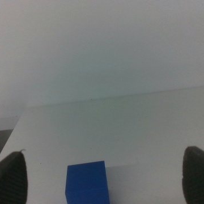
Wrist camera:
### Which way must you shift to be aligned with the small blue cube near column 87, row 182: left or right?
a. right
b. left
b.

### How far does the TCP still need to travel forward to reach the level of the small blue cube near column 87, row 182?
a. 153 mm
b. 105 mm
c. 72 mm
a.

